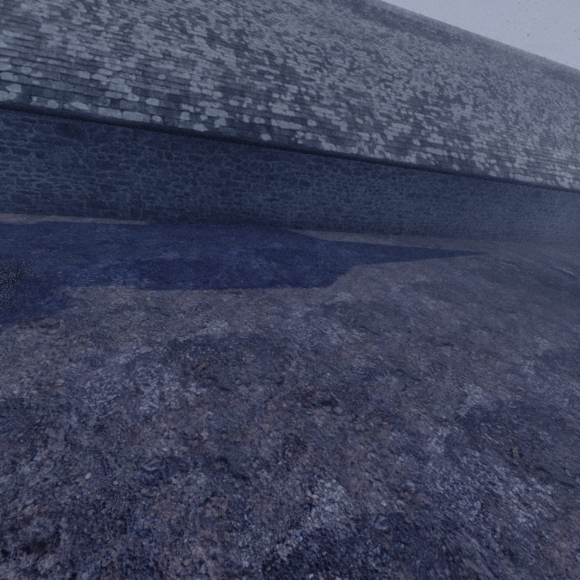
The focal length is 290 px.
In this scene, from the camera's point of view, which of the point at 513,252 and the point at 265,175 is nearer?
the point at 265,175

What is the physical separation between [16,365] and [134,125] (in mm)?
6989

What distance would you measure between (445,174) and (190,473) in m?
13.3

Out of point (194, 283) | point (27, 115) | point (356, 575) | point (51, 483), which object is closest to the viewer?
point (356, 575)

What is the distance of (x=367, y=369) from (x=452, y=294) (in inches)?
190

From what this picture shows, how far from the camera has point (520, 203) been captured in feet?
45.4

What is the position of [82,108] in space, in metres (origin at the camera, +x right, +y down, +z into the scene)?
(-5.51, -4.84, 7.72)

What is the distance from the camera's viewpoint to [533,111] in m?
14.9

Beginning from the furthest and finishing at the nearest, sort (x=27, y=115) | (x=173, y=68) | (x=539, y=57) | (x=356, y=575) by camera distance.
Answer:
(x=539, y=57) > (x=173, y=68) > (x=27, y=115) > (x=356, y=575)

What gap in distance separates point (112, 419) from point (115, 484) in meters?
0.82

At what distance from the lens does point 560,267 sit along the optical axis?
40.4ft

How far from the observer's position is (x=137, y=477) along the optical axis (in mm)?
3092

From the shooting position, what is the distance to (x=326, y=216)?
11375 millimetres

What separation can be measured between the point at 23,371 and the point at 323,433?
4198 millimetres

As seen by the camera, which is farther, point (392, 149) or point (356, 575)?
point (392, 149)

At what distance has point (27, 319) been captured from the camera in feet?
16.0

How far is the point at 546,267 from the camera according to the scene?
12023 mm

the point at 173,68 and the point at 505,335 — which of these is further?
the point at 173,68

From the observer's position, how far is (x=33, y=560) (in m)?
2.44

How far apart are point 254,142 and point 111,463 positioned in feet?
29.3

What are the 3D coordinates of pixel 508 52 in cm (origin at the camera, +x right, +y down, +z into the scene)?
(1224, -1330, 1622)

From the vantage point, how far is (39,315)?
16.3ft

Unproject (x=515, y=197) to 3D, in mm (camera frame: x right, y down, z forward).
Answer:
(10520, -4339, 13547)
